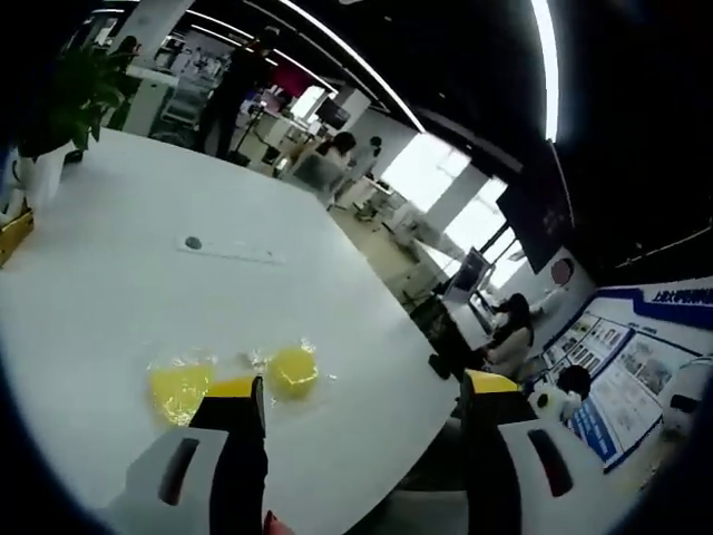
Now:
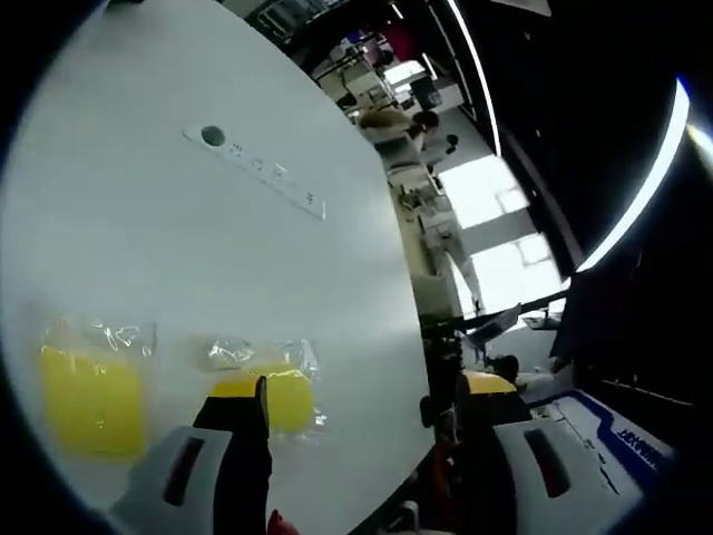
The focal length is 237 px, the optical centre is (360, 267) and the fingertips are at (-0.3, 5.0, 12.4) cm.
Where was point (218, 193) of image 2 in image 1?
[214, 274]
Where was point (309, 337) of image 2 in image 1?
[306, 335]
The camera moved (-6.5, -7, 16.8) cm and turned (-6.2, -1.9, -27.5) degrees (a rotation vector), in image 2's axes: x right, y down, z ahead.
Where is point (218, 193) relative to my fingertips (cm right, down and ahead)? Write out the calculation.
In image 1: (214, 274)
Lens distortion: too large to triangulate
Depth ≈ 24.4 cm
Right of the camera ≈ -17.6 cm
Down from the camera ≈ -9.2 cm
From the fingertips = (right, down, depth) - fingertips = (-17.6, -9.2, 24.4) - (-0.3, 5.0, 12.4) = (-17.3, -14.2, 12.0) cm
Between the fingers? no
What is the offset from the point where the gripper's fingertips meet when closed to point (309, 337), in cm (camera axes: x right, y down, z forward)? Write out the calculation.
In image 1: (306, 335)
Lens distortion: small
Corrected for the turn = (306, 335) rotated by (6.2, 1.9, 27.5) degrees = (296, 279)
Shift in y = 279 - 337 = -58 px
Pixels from centre = 279 - 267 = 12 px
Depth = (focal length * move down - pixels from centre * move ahead) / shift = (237 * (-7) - 12 * 16.8) / (-58) = (-1659 - 201.6) / (-58) = -1860.6 / (-58) = 32.1 cm
Right of the camera ≈ -7.4 cm
Down from the camera ≈ 9.9 cm
From the fingertips = (right, down, depth) - fingertips = (-7.4, 9.9, 32.1) - (-0.3, 5.0, 12.4) = (-7.1, 4.9, 19.7) cm
Between the fingers? no
